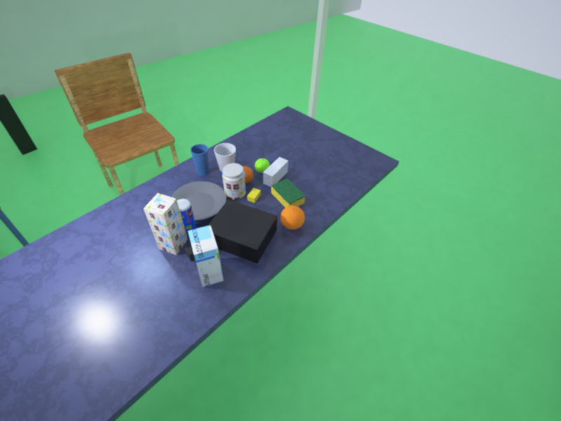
Relative to the camera, the plate seen at (202, 198) sits at a depth of 125 cm.
Relative to the camera, the spot at pixel (217, 207) sits at a depth of 122 cm.
Relative to the camera, the box seen at (166, 223) sits at a depth of 97 cm.
Relative to the camera, the block seen at (254, 195) sits at a depth of 125 cm.
